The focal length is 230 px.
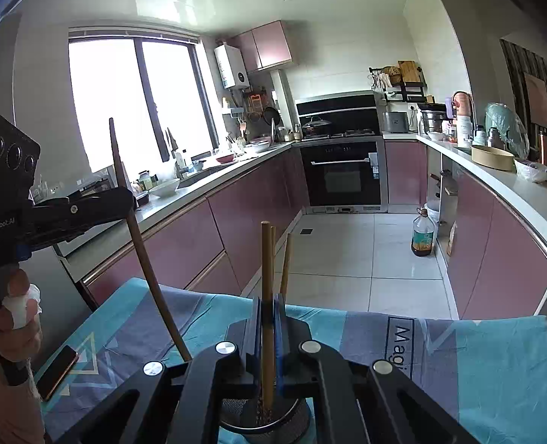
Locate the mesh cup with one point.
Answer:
(264, 425)

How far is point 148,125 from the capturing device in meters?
1.495

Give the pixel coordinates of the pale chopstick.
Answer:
[266, 272]

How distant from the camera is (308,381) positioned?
5.9 centimetres

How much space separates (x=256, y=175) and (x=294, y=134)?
1.153 meters

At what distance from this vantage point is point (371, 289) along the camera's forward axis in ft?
4.207

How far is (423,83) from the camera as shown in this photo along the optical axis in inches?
70.13

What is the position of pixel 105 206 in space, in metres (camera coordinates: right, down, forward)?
(-0.095, -0.011, 0.107)

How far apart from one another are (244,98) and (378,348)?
276.3 centimetres

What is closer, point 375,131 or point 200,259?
point 200,259

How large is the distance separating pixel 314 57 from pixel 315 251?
7.178 feet

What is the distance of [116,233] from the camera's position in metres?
0.713

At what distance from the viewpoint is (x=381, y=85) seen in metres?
2.001

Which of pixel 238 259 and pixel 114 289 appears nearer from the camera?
pixel 114 289

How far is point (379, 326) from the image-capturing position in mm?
265

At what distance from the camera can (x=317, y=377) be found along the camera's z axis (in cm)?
6.0

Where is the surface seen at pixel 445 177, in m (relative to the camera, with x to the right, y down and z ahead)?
(1.107, -0.317, 1.176)

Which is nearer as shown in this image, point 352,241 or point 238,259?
point 238,259

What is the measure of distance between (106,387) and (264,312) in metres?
0.362
